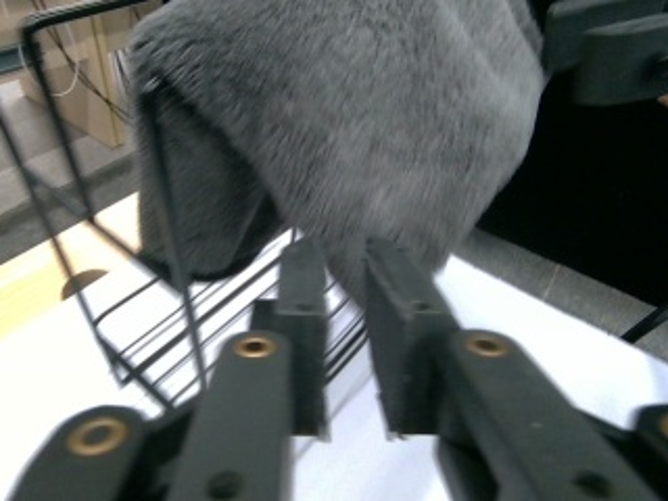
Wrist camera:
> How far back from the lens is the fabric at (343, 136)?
0.141 meters
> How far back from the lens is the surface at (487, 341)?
0.074 meters
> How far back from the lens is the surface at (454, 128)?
0.159 meters
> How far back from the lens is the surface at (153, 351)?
0.340 meters
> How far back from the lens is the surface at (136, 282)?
0.385 meters
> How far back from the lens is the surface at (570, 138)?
1.094 meters
